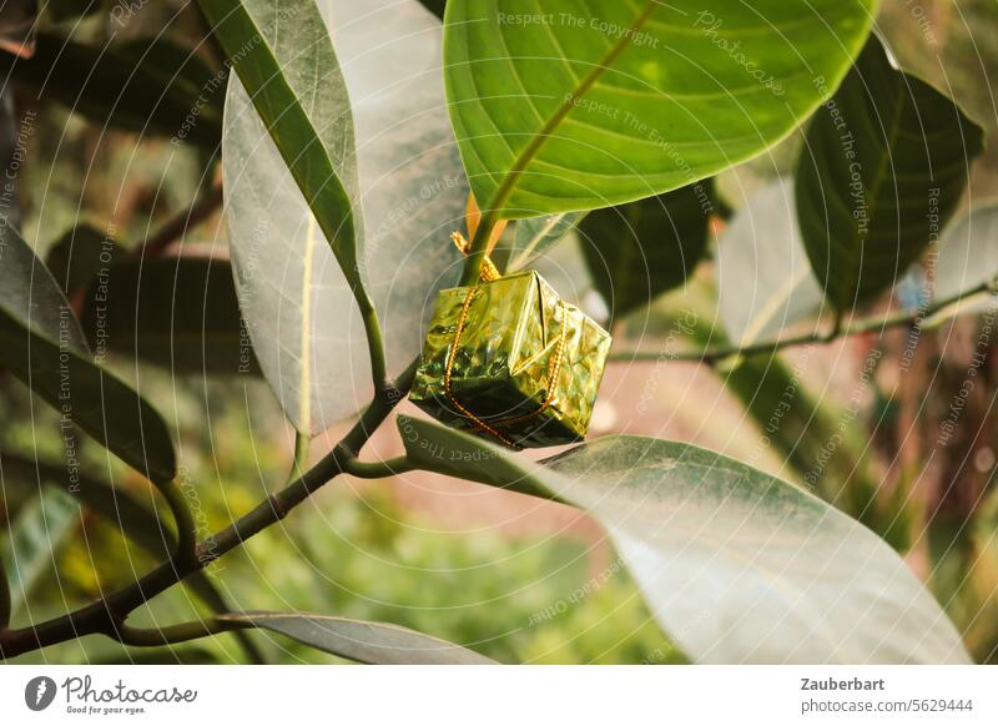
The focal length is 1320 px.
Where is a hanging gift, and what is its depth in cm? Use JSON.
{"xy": [512, 362], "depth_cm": 27.7}
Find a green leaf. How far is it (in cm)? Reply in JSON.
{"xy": [727, 551], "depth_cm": 26.7}
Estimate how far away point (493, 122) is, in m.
0.26
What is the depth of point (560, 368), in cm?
28.7
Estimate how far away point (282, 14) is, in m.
0.27
